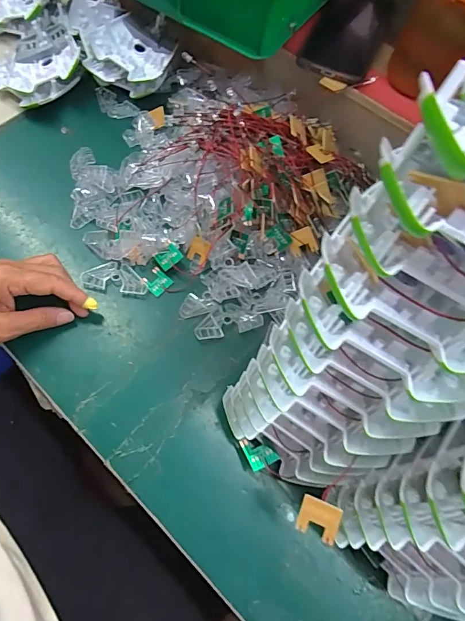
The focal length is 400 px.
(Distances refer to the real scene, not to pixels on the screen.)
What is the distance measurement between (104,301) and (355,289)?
273mm

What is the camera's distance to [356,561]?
0.356 meters

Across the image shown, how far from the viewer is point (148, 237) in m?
0.409

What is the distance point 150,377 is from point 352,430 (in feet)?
0.603

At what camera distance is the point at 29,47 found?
0.476m

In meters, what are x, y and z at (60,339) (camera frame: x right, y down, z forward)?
(-0.169, 0.026, 0.379)

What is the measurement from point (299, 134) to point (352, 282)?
0.266m

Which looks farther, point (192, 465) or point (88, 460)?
point (88, 460)

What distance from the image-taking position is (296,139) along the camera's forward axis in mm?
409

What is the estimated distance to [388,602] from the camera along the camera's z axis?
34.9 centimetres

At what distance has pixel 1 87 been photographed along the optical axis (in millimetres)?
454

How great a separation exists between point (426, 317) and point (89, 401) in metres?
0.284

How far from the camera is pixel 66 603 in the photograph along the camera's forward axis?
0.459 m

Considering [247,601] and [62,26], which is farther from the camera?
[62,26]

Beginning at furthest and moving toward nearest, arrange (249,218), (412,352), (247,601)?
(249,218) → (247,601) → (412,352)

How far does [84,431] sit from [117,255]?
0.169 m

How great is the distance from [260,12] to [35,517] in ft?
1.939

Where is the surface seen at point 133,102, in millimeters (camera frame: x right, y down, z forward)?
(-130, -273, 482)

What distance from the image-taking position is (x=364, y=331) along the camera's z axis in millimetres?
223

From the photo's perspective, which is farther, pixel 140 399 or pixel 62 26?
pixel 62 26

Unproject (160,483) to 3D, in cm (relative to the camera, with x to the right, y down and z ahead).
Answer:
(-6.4, 14.2, 35.1)

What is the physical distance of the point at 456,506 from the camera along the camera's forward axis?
0.819ft

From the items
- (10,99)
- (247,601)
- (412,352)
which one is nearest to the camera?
(412,352)
